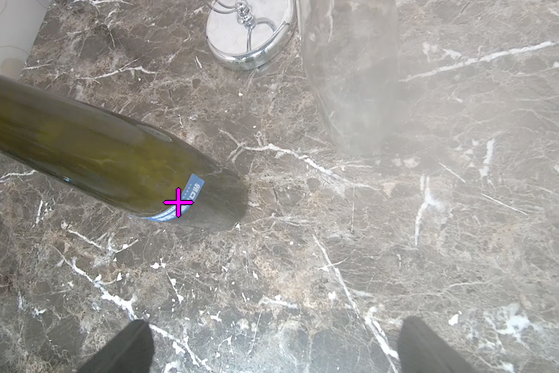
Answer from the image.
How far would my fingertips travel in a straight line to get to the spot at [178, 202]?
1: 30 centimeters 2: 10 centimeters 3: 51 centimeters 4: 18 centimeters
4
